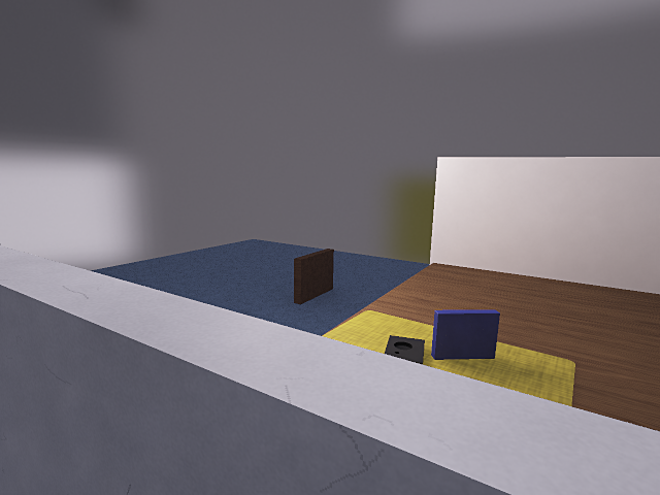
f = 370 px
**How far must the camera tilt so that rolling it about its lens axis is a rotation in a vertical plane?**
Roughly 11°

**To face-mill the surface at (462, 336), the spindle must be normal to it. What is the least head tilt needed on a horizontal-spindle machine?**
Roughly 0°

